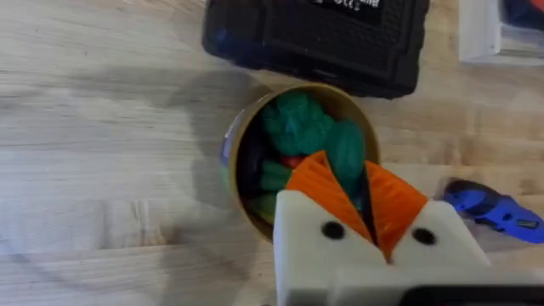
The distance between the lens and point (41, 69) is 0.26m.
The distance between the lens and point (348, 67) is 0.30m.
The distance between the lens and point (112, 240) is 0.29m.
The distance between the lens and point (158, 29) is 0.29m.
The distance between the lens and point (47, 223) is 0.27m.
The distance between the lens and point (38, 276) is 0.27m.
